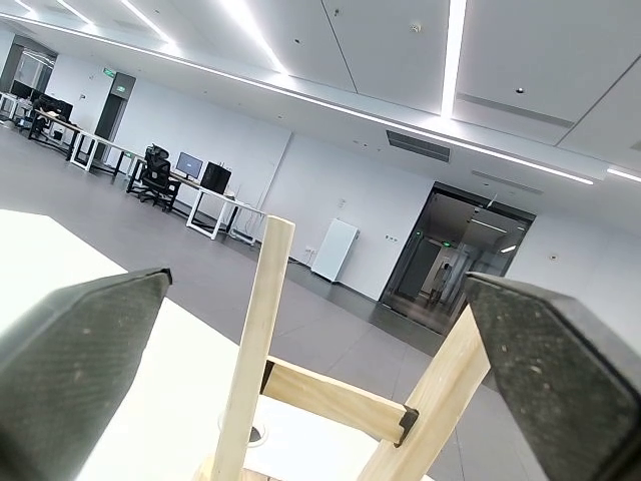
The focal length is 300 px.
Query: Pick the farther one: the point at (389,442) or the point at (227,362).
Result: The point at (227,362)
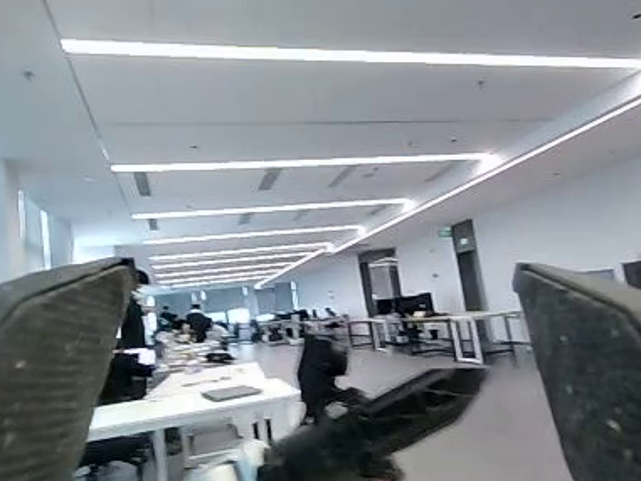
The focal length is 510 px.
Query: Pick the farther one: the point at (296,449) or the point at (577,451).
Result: The point at (296,449)
